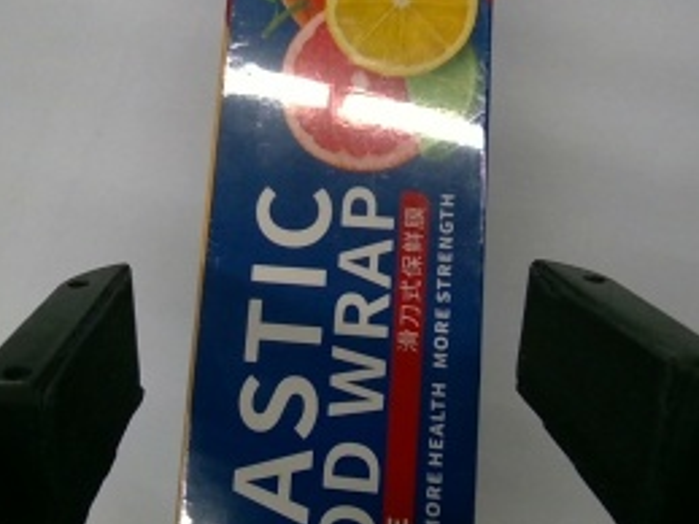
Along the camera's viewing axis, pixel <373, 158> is 110 mm out.
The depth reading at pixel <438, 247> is 108 mm.
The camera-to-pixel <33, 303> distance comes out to 158 mm.
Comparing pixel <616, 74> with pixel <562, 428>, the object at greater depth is pixel <616, 74>.
